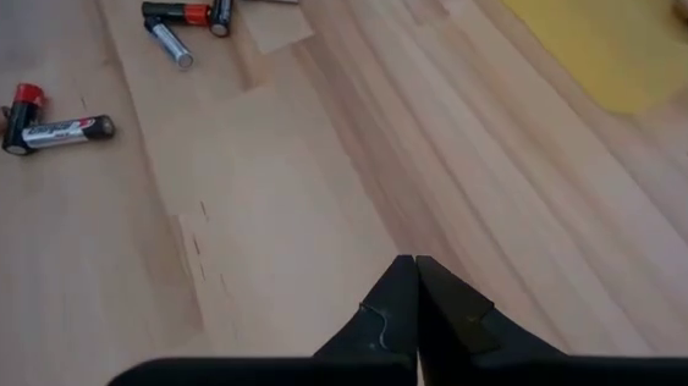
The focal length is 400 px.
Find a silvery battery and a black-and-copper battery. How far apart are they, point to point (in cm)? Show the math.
Silvery battery: at (88, 128), depth ≈ 24.7 cm
Black-and-copper battery: at (28, 95), depth ≈ 25.9 cm
Difference in the image plane ≈ 5.5 cm
Depth difference = 25.9 - 24.7 = 1.2 cm
Total distance = √(difference in the image plane² + depth difference²) = √(5.5² + 1.2²) = 5.6 cm
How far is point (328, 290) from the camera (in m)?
0.212
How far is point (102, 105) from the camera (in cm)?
26.7
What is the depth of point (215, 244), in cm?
22.5
